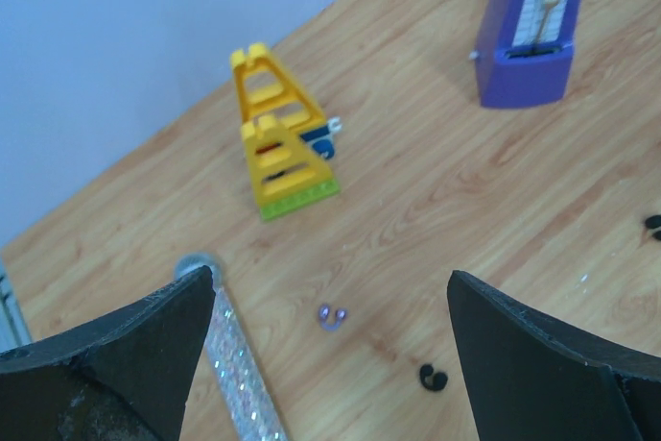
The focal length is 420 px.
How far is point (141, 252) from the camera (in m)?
0.51
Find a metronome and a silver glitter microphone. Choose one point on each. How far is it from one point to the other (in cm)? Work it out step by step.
Metronome: pixel (522, 56), depth ~ 43.9 cm
Silver glitter microphone: pixel (259, 428), depth ~ 37.7 cm
Gap in the image plane ~ 45.5 cm
Depth gap = 43.9 - 37.7 = 6.2 cm
Distance = sqrt(gap in the image plane**2 + depth gap**2) = sqrt(45.5**2 + 6.2**2) = 45.9 cm
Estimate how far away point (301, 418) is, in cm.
40.7
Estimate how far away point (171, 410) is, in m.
0.11
